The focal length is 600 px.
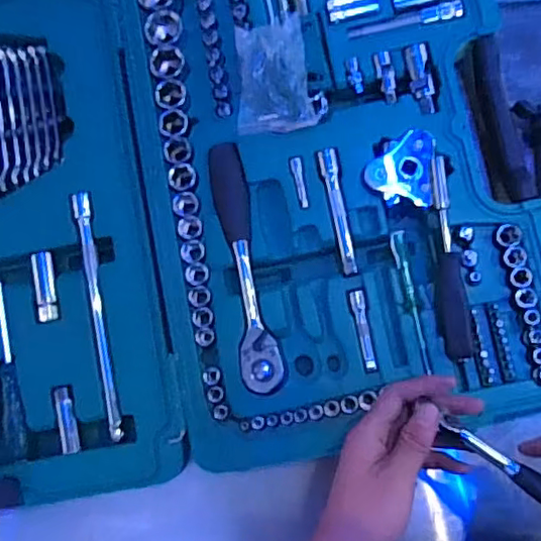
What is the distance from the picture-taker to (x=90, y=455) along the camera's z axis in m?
0.58

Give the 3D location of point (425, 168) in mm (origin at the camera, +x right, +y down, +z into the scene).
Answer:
(147, -96, 574)

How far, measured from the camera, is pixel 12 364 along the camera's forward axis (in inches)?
23.88

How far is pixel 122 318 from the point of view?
1.955 feet

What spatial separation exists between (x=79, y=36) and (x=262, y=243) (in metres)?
0.29

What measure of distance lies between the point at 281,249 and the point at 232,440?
0.623 feet

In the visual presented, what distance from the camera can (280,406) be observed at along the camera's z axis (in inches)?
22.18

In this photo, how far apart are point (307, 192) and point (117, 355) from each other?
0.25 meters

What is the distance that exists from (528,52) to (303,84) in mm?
249

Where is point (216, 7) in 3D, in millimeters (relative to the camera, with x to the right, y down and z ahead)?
(-57, -275, 645)

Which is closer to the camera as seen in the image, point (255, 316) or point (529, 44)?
point (255, 316)

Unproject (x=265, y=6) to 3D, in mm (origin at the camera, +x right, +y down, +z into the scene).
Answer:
(-5, -274, 639)

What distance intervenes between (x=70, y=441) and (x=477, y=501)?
40.6 centimetres

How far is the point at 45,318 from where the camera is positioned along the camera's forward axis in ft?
1.99

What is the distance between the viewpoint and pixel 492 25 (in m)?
0.59

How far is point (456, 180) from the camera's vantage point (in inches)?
22.63

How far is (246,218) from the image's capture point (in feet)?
1.97

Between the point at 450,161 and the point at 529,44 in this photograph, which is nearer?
the point at 450,161

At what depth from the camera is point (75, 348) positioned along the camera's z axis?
1.961 feet

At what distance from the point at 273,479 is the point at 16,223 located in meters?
0.38
